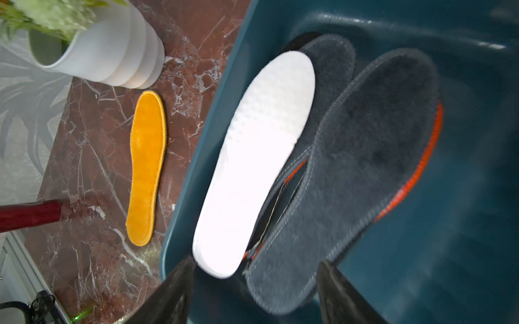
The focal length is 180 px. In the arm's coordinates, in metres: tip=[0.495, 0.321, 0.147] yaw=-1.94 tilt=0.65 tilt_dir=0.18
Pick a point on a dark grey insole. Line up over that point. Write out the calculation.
Dark grey insole: pixel (365, 168)
Spot straight below the gripper: (287, 226)
Offset right in the picture ≈ 0.066 m
Offset up in the picture ≈ 0.051 m
Picture right, in the arm's axes = (cos(yaw), sin(yaw)) = (cos(-1.94), sin(-1.94)) = (-0.361, -0.933)
Picture up, in the arm's axes = (-sin(yaw), cos(yaw)) = (0.933, -0.361)
Move = offset right * picture right + offset up * picture up = 0.066 * (-0.361, -0.933) + 0.051 * (0.933, -0.361) = (0.024, -0.080) m
New position = tip + move = (0.495, 0.321) + (0.024, -0.080) = (0.519, 0.241) m
Length of the move = sqrt(0.024^2 + (-0.080)^2) = 0.084 m
Lined up before the move (within 0.02 m)? 0.084 >= 0.02, so no
